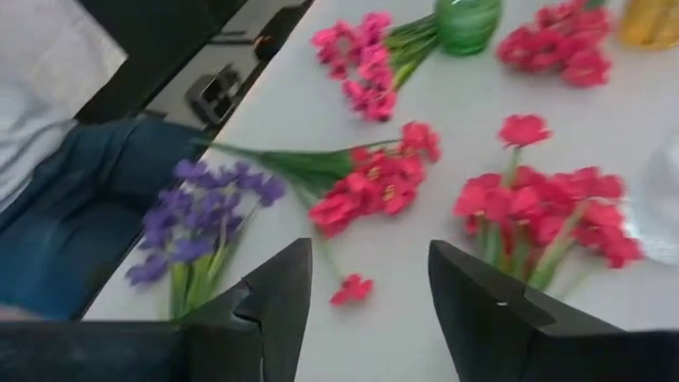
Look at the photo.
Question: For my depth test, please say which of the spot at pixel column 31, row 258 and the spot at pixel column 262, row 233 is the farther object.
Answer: the spot at pixel column 31, row 258

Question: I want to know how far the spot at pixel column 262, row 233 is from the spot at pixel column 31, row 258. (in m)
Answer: 0.49 metres

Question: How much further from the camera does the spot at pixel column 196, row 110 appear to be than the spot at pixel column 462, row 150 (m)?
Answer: 0.08 metres

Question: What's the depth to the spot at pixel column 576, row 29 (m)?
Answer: 0.33 metres

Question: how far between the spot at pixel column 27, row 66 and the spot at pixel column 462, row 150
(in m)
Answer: 2.09 metres

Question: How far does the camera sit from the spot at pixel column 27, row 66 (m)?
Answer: 1.59 metres

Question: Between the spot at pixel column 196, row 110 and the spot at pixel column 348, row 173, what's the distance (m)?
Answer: 0.22 metres

